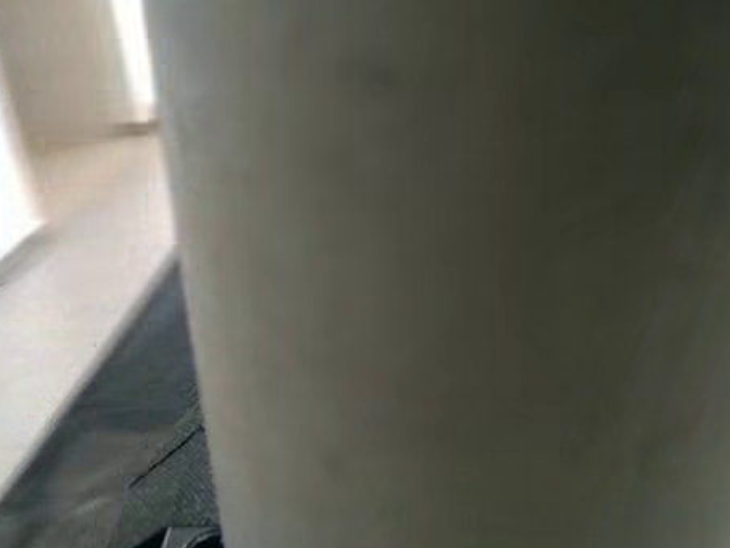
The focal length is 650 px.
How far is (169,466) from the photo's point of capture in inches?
2.82

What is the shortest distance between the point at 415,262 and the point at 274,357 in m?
0.015

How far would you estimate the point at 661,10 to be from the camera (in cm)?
3.7

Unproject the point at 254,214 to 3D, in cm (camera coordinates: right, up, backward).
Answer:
(-0.8, 0.4, -4.7)

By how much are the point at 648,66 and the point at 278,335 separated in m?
0.031

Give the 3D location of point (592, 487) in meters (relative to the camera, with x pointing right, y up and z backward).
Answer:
(0.017, -0.016, -0.049)

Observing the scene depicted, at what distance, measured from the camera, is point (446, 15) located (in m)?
0.038

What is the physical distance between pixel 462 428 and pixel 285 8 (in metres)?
0.031

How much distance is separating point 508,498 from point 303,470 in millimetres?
16

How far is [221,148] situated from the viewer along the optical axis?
0.047 m

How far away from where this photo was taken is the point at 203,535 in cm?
6.3

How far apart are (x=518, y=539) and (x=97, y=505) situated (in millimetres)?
209

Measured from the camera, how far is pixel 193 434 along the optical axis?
7.7 centimetres

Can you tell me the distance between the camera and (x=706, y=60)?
0.124 feet

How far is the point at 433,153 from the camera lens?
41 mm

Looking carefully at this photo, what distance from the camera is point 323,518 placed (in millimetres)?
55

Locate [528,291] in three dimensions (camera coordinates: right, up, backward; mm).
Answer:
(11, -1, -43)
